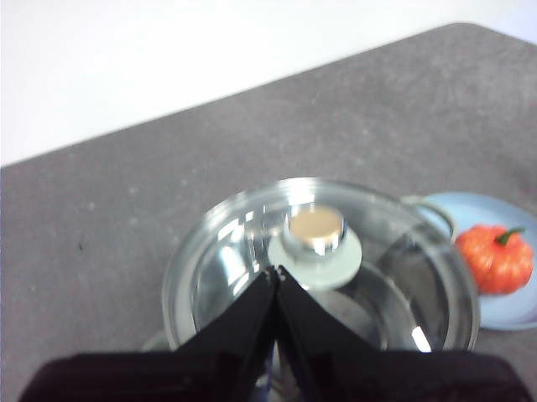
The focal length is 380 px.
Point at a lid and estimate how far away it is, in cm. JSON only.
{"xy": [227, 259], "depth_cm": 36.1}
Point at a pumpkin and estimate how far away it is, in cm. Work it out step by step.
Position in the image: (495, 257)
Opposite edges: (482, 224), (515, 291)
Size in the image = √((515 - 482)² + (291 - 224)²) = 75 px
True size ≈ 8.0 cm
Distance from the camera = focal length × true size / size in the image = 380 × 8.0 / 75 = 40.5 cm
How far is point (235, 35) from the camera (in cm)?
75.2
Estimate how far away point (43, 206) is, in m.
0.600
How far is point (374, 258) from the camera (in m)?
0.375
